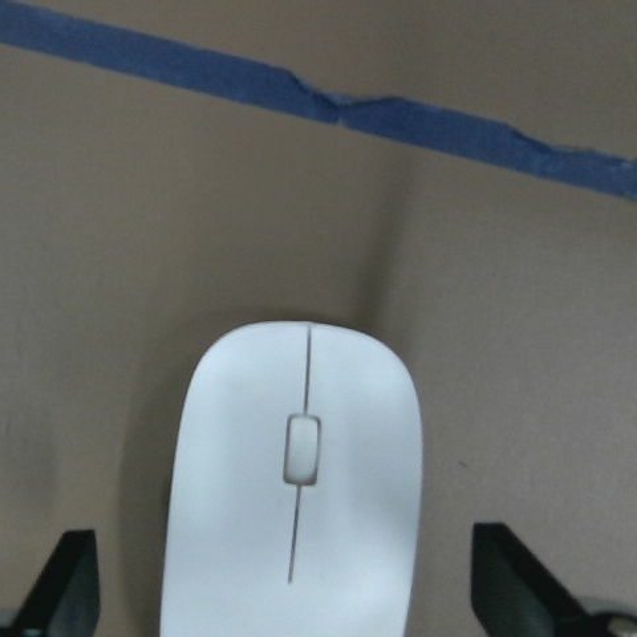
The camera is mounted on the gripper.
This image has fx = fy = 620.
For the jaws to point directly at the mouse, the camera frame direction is up.
